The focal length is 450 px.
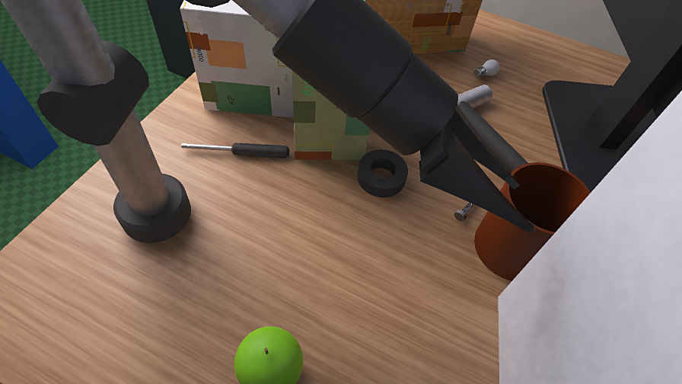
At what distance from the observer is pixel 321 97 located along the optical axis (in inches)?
19.96

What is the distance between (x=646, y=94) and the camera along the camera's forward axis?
1.800ft

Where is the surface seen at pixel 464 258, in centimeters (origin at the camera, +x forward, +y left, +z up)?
(52.7, -14.3, -7.7)

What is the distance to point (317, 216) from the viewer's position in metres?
0.547

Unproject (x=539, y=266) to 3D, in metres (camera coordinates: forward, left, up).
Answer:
(0.407, -0.178, -0.067)

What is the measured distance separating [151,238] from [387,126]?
1.034ft

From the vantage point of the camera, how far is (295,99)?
1.666 feet

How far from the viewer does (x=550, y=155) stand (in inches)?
24.76

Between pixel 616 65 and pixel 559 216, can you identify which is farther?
pixel 616 65

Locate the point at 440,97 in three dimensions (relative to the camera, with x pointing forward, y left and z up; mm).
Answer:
(317, -69, 66)

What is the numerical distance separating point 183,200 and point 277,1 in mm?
291

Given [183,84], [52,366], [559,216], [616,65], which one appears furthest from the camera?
[616,65]

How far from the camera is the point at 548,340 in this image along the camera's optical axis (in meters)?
0.362

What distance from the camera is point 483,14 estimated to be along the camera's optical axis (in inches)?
32.05

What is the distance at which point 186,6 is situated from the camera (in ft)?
1.677

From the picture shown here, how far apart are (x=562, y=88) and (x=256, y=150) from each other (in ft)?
1.557

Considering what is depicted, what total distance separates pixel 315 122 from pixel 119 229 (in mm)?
257

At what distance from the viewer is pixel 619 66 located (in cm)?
75.3

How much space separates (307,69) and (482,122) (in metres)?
0.385

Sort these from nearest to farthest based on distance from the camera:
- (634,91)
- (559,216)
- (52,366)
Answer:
(52,366), (559,216), (634,91)

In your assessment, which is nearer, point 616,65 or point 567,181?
point 567,181

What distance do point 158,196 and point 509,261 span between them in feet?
1.248
